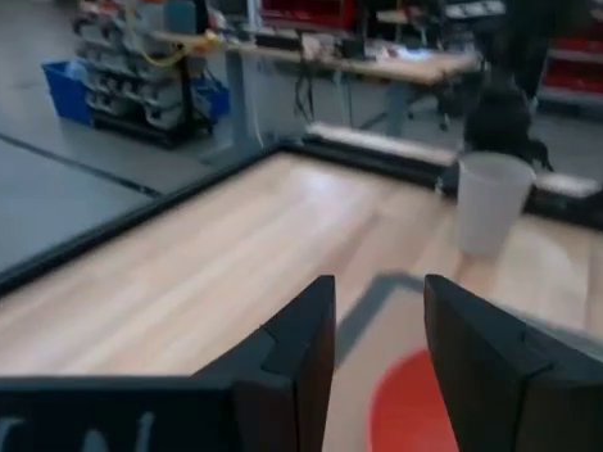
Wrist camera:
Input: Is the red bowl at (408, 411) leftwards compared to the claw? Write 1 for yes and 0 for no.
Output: 0
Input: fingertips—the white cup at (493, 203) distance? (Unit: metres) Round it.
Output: About 0.39 metres
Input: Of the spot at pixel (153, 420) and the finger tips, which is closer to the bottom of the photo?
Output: The spot at pixel (153, 420)
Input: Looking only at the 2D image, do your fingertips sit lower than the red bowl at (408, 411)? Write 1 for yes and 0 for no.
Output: 0
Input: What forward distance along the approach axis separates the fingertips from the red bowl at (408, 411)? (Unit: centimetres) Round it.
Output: About 13 centimetres
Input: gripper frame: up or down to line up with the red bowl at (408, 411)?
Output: Down
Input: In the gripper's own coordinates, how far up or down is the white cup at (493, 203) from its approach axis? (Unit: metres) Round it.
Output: Down 0.08 metres
